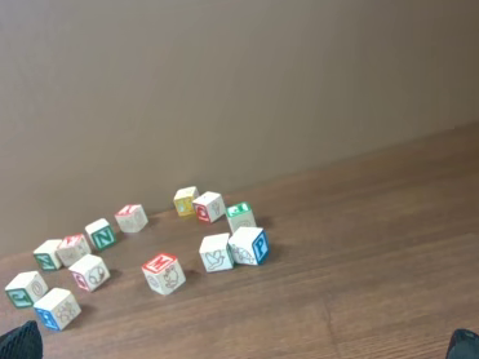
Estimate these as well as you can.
Reading the camera's view from left to right, is the gripper reached before the airplane cube @ x=57, y=307? No
A scanner reads this picture one horizontal line at a time, beginning with the top line. Which of the white-and-green cube @ x=240, y=213 or the airplane cube @ x=57, y=307 does it reach first? The white-and-green cube
If a detector's box slid from the airplane cube @ x=57, y=307 onto the white-and-green cube @ x=240, y=213 by mistake, did it slide right or left? Right
